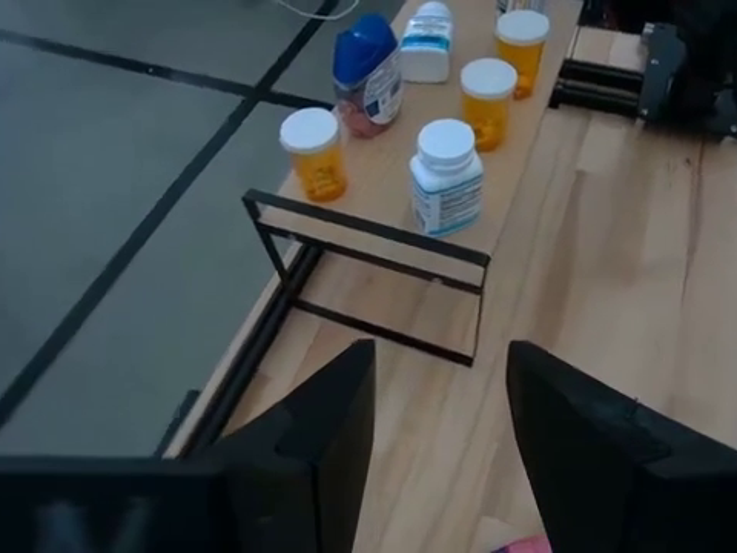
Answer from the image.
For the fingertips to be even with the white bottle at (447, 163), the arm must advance 246 mm.
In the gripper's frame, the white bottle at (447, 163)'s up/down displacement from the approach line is 15 mm up.
